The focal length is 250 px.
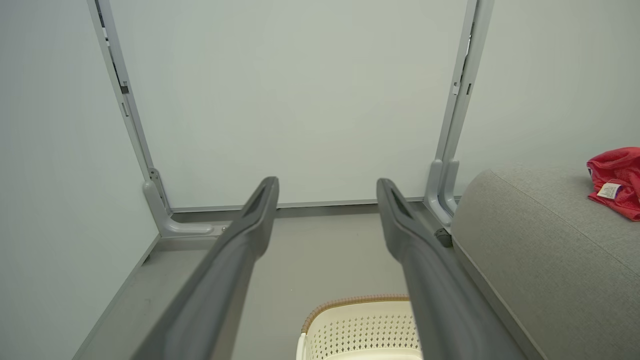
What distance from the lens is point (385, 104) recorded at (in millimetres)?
758

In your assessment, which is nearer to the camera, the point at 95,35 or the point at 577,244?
the point at 577,244

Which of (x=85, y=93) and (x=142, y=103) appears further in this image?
(x=142, y=103)

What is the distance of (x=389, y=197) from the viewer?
0.095 meters

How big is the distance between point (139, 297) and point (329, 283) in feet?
1.678

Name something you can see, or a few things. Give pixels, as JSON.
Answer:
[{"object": "clothing", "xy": [618, 180]}]

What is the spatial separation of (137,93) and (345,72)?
593 millimetres

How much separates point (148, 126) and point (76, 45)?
0.956 feet

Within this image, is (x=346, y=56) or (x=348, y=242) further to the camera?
(x=348, y=242)

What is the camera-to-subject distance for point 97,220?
494mm

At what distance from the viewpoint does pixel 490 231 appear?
0.536 m

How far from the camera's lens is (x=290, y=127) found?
2.489 feet

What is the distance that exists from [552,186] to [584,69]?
2.018 ft

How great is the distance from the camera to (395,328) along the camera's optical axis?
0.493m

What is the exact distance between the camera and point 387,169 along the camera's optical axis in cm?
86.0

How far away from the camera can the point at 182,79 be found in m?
0.665

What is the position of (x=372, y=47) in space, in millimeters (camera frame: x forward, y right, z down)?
(681, 146, -352)

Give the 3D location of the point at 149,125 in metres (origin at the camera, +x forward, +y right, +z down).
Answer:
(0.709, -0.507, -0.140)
